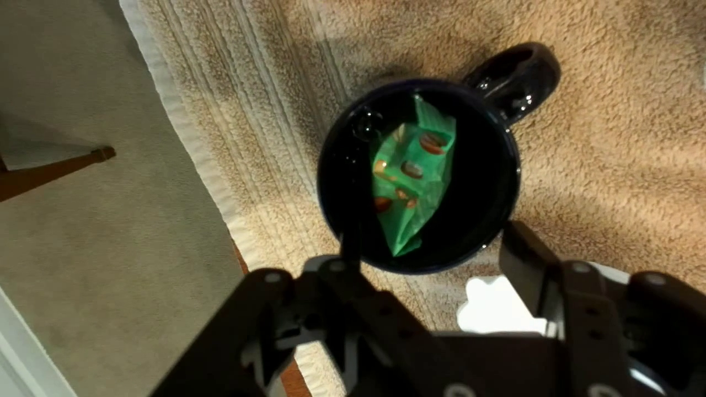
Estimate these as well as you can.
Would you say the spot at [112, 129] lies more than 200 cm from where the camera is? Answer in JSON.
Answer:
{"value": false}
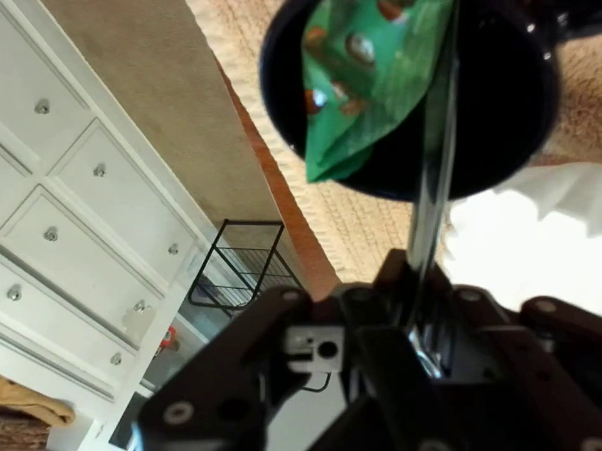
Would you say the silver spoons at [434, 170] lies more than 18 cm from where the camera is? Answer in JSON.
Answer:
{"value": false}
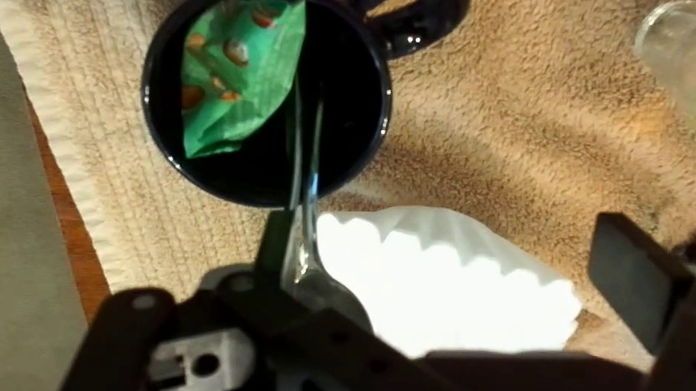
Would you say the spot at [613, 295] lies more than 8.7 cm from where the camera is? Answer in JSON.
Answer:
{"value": true}
